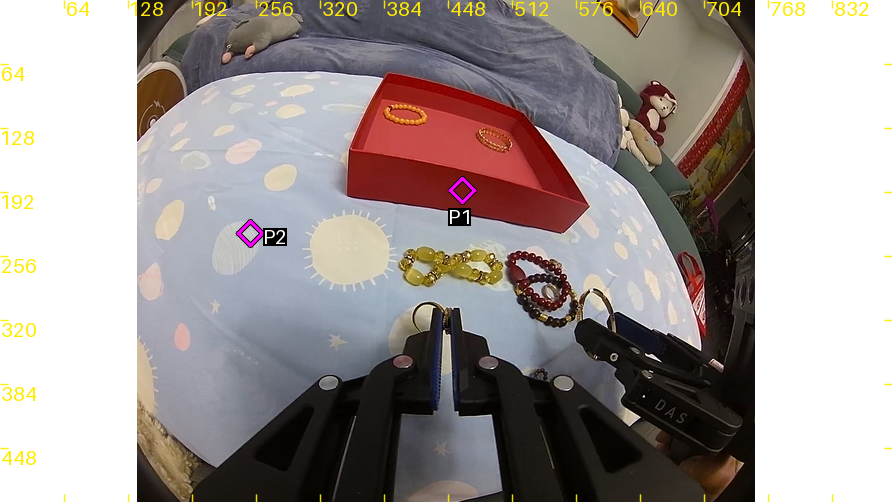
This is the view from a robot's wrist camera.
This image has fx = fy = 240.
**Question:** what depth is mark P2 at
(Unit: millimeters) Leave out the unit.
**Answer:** 142

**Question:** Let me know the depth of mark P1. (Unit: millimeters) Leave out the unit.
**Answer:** 199

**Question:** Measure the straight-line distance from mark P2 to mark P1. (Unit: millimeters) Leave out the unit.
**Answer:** 179

